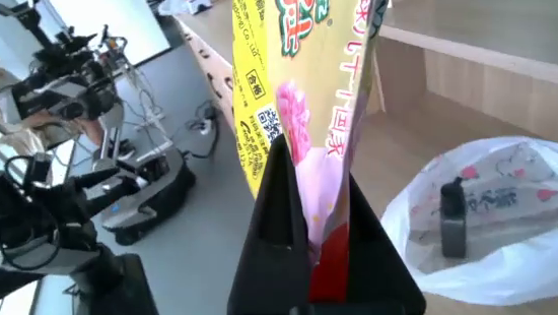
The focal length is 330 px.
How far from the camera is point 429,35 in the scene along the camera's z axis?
63.2 cm

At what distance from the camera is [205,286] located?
151.7 cm

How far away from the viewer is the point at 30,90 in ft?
4.543

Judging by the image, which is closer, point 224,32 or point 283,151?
point 283,151

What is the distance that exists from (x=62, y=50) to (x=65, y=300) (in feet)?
4.403

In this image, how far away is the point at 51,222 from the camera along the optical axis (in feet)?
1.796

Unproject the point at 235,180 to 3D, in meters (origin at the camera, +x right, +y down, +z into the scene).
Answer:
(-0.268, 0.142, 2.023)

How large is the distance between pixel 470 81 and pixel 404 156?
217 mm

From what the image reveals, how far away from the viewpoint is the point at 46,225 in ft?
1.785

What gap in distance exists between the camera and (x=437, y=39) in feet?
2.000

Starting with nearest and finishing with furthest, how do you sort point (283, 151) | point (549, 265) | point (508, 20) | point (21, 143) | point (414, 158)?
point (283, 151)
point (549, 265)
point (508, 20)
point (414, 158)
point (21, 143)

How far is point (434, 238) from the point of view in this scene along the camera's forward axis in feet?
1.867

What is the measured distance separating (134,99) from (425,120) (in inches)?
96.72

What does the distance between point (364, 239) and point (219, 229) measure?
175.0 cm

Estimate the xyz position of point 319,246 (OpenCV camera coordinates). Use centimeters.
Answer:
(0.9, 2.1, 7.7)

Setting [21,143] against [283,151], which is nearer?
[283,151]

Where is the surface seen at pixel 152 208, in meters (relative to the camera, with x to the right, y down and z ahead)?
(-0.748, 0.304, 1.919)

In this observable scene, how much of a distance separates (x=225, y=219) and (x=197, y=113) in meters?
1.443

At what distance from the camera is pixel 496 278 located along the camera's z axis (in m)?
0.412

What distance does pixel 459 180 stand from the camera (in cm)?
51.0

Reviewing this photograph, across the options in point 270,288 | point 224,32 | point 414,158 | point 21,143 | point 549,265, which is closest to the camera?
point 270,288

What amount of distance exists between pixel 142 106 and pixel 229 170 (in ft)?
3.672
